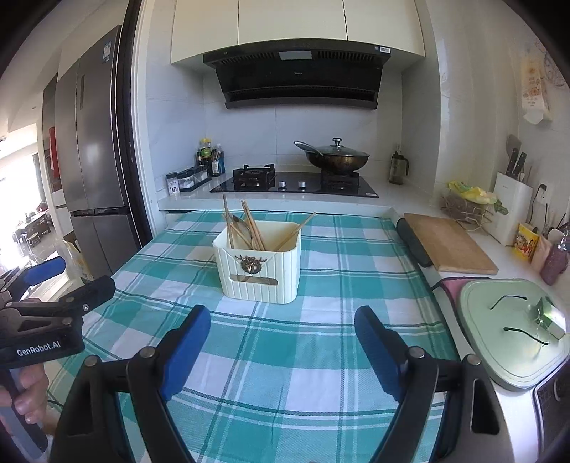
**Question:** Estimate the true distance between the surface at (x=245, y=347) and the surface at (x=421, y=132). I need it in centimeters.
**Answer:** Around 115.1 centimeters.

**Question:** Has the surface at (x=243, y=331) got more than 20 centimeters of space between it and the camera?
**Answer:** Yes.

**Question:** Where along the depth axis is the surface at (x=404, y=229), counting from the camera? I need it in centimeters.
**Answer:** Around 60.9 centimeters.

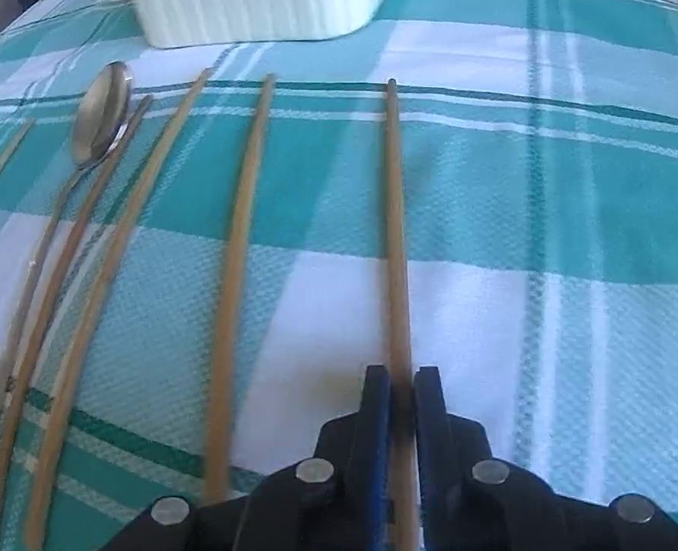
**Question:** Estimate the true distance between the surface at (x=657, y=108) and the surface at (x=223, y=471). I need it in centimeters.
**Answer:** Around 23.8 centimeters.

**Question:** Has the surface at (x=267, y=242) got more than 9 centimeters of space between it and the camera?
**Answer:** Yes.

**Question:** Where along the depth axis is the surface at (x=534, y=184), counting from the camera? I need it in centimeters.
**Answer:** Around 16.3 centimeters.

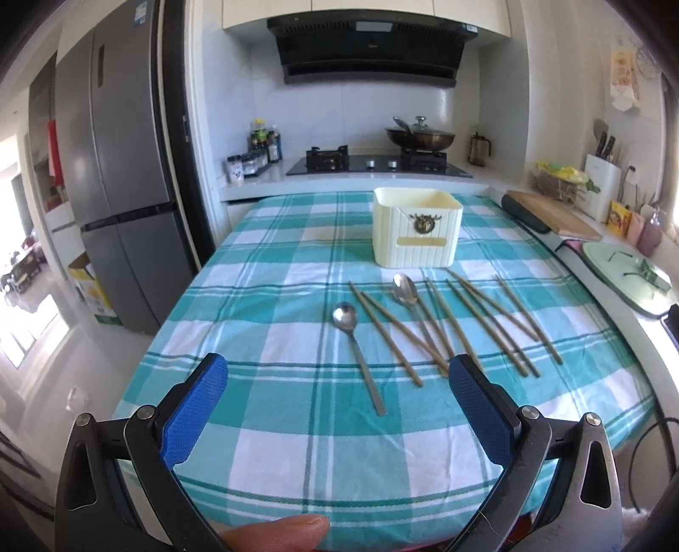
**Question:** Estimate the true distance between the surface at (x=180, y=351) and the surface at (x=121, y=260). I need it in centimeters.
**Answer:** Around 112.4 centimeters.

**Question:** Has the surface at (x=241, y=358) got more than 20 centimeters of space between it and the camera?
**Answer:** Yes.

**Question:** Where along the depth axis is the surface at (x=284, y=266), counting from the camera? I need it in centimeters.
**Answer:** Around 52.1 centimeters.

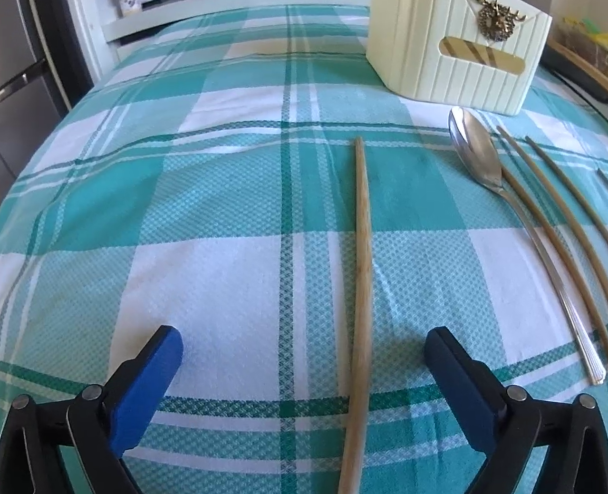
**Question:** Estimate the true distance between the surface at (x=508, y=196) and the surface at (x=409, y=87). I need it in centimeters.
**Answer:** Around 12.9 centimeters.

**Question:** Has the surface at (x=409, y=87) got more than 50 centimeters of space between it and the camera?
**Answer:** No.

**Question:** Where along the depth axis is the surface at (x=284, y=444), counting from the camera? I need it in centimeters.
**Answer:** Around 8.8 centimeters.

